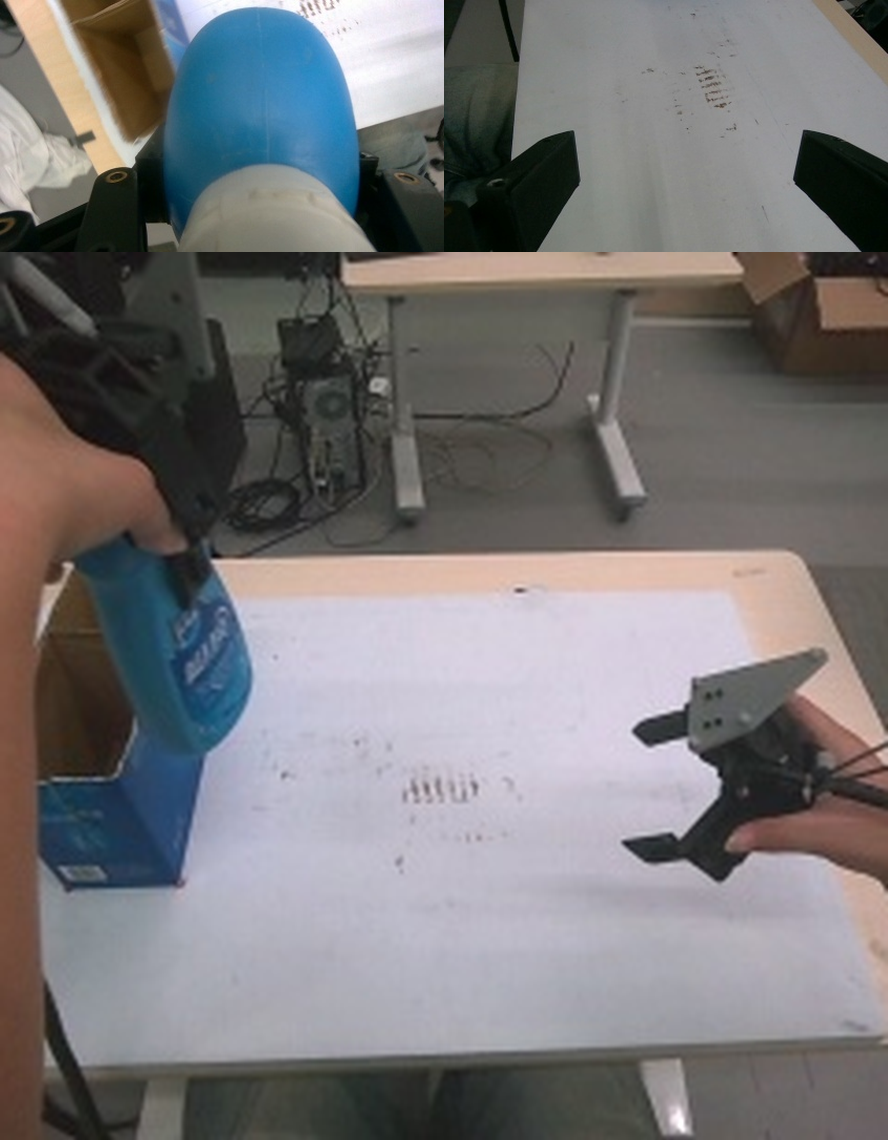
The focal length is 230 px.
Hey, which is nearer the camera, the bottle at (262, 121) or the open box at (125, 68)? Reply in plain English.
It looks like the bottle is nearer.
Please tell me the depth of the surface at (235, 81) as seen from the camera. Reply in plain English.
Around 2.7 inches.
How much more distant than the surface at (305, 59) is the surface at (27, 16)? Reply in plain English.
Something like 14.1 inches.
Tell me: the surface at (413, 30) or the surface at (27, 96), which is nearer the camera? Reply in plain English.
The surface at (413, 30) is in front.
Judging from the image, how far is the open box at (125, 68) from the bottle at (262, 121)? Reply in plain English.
Straight line: 13.0 inches.
